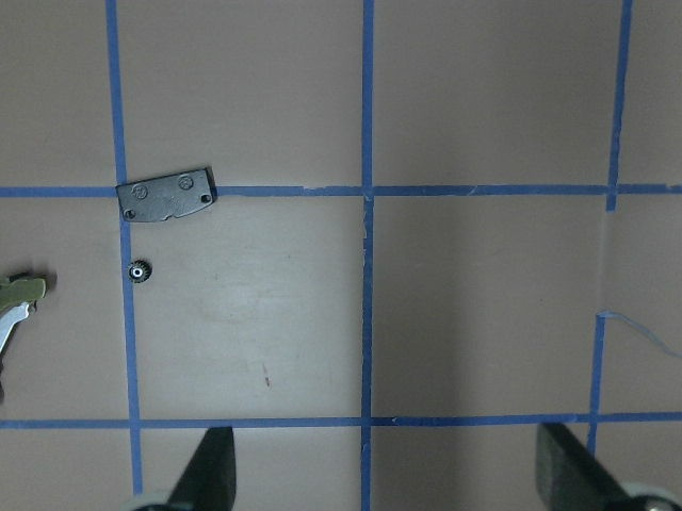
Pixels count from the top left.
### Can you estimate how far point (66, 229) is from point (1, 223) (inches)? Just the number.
2.5

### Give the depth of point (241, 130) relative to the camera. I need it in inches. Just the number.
18.8

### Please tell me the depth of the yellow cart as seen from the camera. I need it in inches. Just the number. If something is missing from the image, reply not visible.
not visible

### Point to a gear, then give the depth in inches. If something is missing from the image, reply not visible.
(139, 273), 19.3 inches

